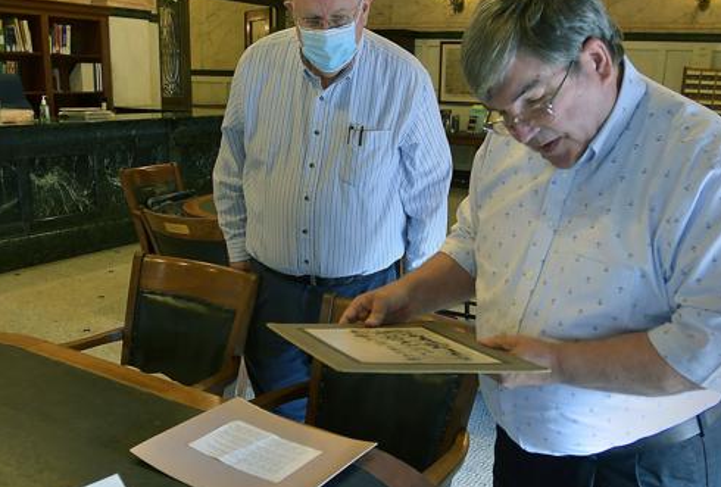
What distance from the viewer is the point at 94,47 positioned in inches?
312

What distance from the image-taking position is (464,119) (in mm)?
9803

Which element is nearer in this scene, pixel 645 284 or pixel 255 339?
pixel 645 284

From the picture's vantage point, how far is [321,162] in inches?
82.1

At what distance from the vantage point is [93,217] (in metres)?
5.81

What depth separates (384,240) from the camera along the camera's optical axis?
214 cm

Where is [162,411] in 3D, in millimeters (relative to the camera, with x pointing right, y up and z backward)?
(-395, -337, -1426)

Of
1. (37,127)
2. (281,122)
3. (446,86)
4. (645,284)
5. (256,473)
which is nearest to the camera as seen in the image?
(645,284)

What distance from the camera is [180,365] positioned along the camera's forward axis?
2082mm

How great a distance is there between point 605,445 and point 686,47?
8.20 m

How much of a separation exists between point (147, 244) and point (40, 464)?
7.36 feet

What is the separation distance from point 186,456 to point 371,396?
542 millimetres

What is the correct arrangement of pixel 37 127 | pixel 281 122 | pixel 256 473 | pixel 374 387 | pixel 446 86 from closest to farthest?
pixel 256 473 < pixel 374 387 < pixel 281 122 < pixel 37 127 < pixel 446 86

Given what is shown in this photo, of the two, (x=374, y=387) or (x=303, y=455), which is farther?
(x=374, y=387)

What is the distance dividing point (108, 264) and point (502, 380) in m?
4.99

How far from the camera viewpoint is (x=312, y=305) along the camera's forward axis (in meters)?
2.12

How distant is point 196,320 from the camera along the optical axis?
80.6 inches

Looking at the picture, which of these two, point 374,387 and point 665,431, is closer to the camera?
point 665,431

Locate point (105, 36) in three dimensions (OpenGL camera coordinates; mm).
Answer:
(-2692, 2189, -7775)

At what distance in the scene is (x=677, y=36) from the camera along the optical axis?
8.08 m

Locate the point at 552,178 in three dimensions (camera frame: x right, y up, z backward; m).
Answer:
(0.30, 0.10, -1.08)

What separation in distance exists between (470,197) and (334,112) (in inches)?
33.7

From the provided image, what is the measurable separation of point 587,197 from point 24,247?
16.7 ft
